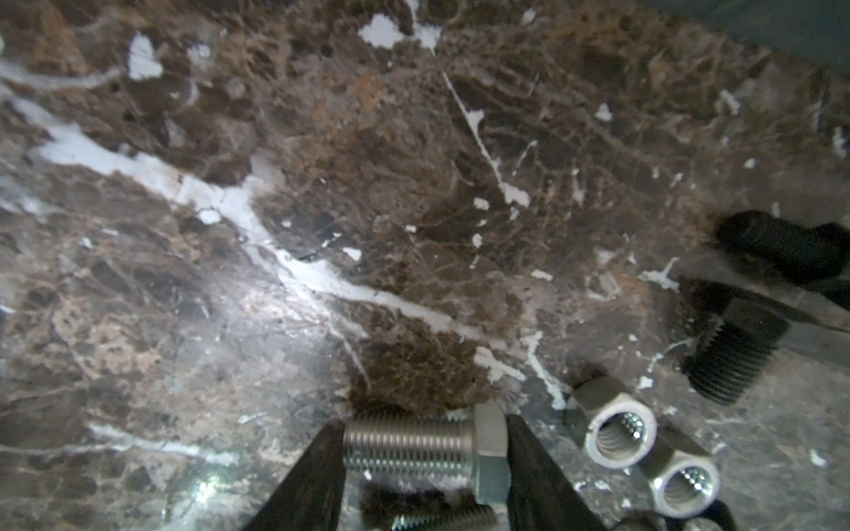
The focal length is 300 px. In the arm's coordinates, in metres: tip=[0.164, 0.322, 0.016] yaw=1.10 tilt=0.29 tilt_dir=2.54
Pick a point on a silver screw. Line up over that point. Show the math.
Silver screw: at (414, 444)
Spot straight below the gripper: (425, 434)
Gap right in the picture ≈ -0.004 m
Gap up in the picture ≈ 0.000 m
Picture right, in the arm's axes = (cos(yaw), sin(yaw)) = (cos(1.10), sin(1.10)) = (0.454, 0.891)
Picture up, in the arm's axes = (-sin(yaw), cos(yaw)) = (-0.891, 0.454)
Move = gap right × picture right + gap up × picture up = -0.004 × (0.454, 0.891) + 0.000 × (-0.891, 0.454) = (-0.002, -0.004) m
Goal = tip + move = (0.164, 0.322) + (-0.002, -0.004) = (0.162, 0.318) m
Length of the move = √((-0.002)² + (-0.004)²) = 0.004 m
Lined up before moving (within 0.02 m)? 0.004 < 0.02, so yes
